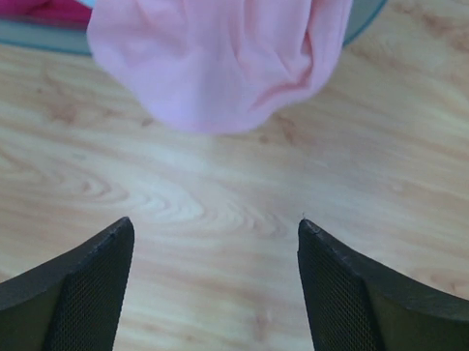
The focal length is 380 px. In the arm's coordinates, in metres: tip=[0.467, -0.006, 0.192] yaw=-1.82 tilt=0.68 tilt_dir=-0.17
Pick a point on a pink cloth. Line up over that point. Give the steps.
Pink cloth: pixel (222, 35)
Spot straight below the gripper: (229, 167)
Offset right in the image ≈ -0.002 m
Offset up in the image ≈ 0.088 m
Image right, in the arm's axes = (cos(yaw), sin(yaw)) = (cos(-1.82), sin(-1.82)) = (-0.247, -0.969)
Image up, in the arm's axes = (-sin(yaw), cos(yaw)) = (0.969, -0.247)
Move = offset right × image right + offset up × image up = -0.002 × (-0.247, -0.969) + 0.088 × (0.969, -0.247) = (0.086, -0.020) m
New position = tip + move = (0.467, -0.006) + (0.086, -0.020) = (0.553, -0.026) m
Distance to move = √(0.086² + (-0.020)²) = 0.088 m
Lined up to begin with (within 0.02 m)? 0.088 ≥ 0.02, so no
